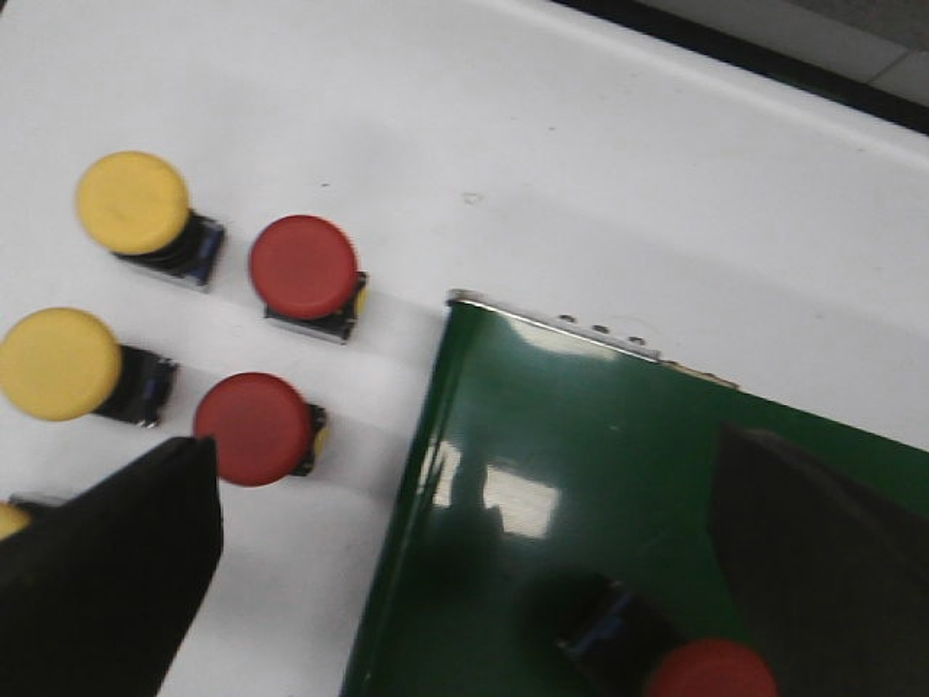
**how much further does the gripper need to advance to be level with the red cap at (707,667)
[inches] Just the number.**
1.9

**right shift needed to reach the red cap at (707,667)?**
yep

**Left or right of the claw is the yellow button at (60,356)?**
left

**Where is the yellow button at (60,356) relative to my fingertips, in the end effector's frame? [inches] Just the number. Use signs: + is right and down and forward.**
(-5.1, 0.9, 4.8)

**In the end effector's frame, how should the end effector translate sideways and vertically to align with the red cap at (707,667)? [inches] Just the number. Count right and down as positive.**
(2.6, 3.2)

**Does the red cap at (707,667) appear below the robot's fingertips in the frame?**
yep

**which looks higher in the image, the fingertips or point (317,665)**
the fingertips

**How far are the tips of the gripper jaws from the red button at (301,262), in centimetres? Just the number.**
15.8

